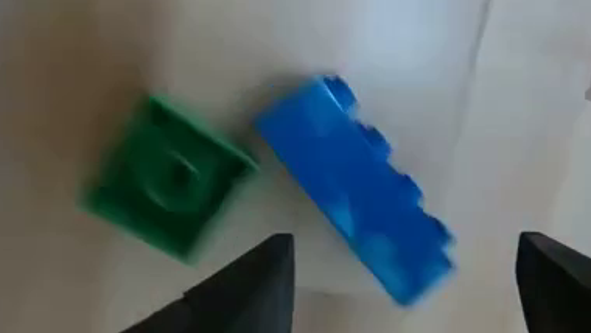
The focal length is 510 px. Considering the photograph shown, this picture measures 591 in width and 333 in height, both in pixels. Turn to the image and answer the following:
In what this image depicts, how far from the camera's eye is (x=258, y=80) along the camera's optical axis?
14.8 cm

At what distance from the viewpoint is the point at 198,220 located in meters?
0.13

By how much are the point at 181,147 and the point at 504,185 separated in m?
0.11

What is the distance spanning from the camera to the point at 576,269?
78 mm

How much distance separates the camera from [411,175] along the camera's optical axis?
15.9 cm

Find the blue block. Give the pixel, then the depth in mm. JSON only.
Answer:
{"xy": [356, 217], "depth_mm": 128}

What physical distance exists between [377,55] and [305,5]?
0.03 metres

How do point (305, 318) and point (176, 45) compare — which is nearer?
point (176, 45)

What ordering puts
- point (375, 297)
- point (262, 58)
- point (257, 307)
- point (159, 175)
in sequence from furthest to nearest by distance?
point (375, 297) → point (262, 58) → point (159, 175) → point (257, 307)

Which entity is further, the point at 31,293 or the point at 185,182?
the point at 31,293

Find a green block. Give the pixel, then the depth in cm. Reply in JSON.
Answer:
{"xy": [170, 179], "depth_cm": 12.7}

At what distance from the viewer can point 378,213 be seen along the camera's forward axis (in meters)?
0.13

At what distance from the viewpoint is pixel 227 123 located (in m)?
0.15

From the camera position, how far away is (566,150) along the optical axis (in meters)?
0.16

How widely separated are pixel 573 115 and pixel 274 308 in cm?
12.9

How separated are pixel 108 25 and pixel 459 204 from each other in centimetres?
11.8

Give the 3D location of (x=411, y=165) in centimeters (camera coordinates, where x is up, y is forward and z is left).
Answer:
(0.0, 15.9, -3.8)

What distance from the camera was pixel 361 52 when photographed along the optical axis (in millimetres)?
149

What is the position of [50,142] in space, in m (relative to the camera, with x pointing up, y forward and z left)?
(0.007, 0.145, 0.066)
